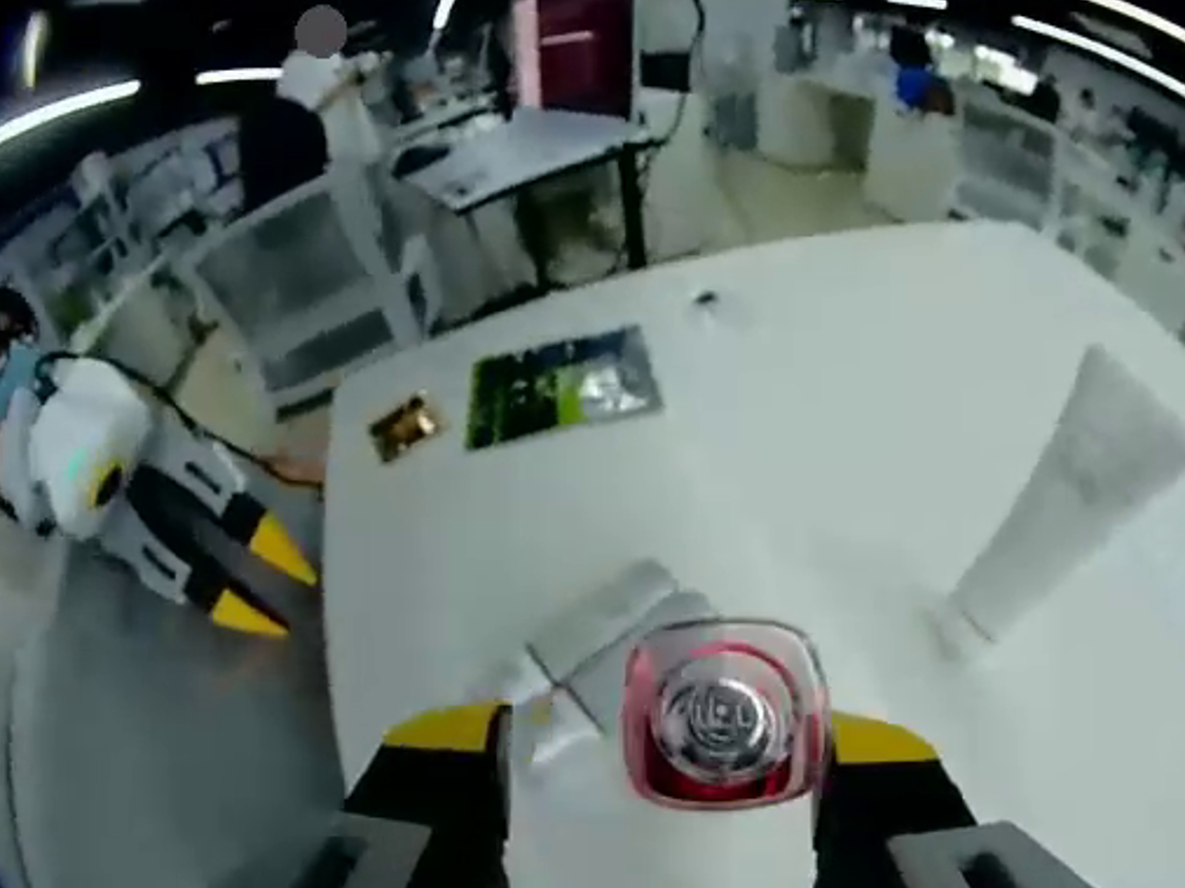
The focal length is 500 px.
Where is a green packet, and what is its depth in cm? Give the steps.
Position in the image: (556, 385)
Opposite edges: (470, 406), (649, 367)
Span in pixels = sqrt((649 - 470)^2 + (406 - 367)^2) = 183 px
Real span ≈ 15.1 cm
Distance from the camera = focal length * real span / span in pixels = 500 * 15.1 / 183 = 41.3 cm
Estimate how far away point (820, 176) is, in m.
2.77
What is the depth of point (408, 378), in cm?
42.4
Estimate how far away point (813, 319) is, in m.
0.44
